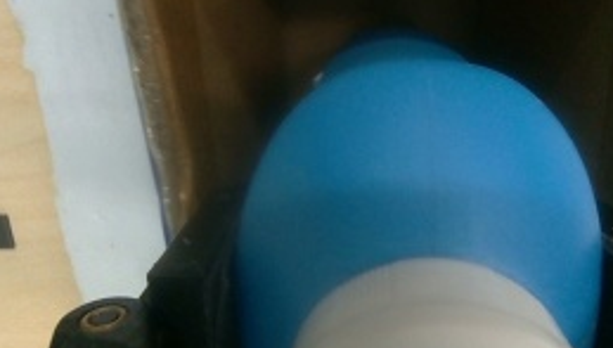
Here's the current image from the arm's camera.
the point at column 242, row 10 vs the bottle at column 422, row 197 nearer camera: The bottle at column 422, row 197.
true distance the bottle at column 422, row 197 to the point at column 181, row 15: 61 millimetres.
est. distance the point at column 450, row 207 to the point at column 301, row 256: 22 millimetres.
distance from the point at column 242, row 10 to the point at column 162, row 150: 77 millimetres.
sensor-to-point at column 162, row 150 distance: 95 millimetres.
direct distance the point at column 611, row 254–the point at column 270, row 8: 171 millimetres.
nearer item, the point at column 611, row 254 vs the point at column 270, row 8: The point at column 611, row 254.
